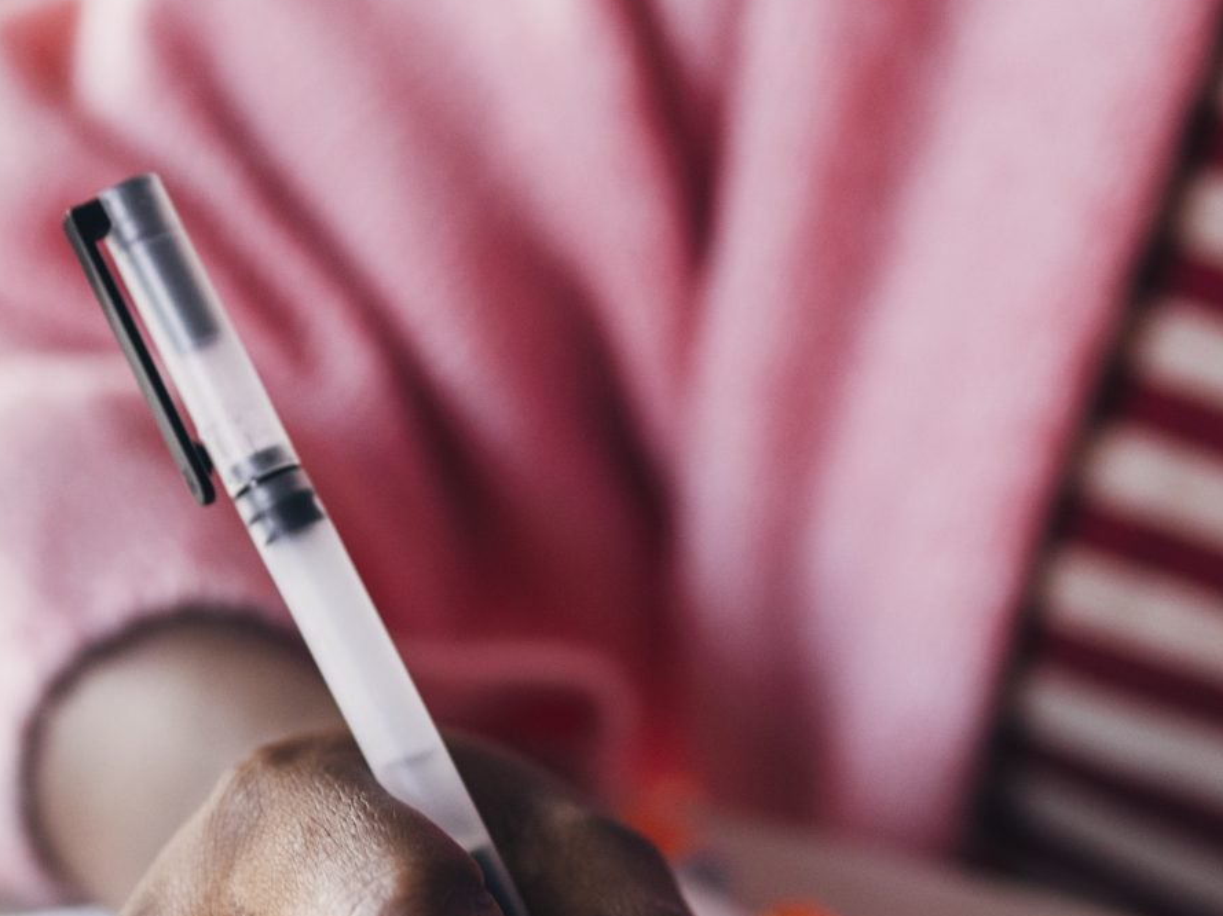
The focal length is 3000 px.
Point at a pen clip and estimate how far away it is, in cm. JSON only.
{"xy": [136, 344], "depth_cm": 34.4}
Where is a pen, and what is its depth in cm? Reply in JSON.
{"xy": [312, 576], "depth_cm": 33.5}
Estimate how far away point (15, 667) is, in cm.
42.9
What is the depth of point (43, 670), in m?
0.43
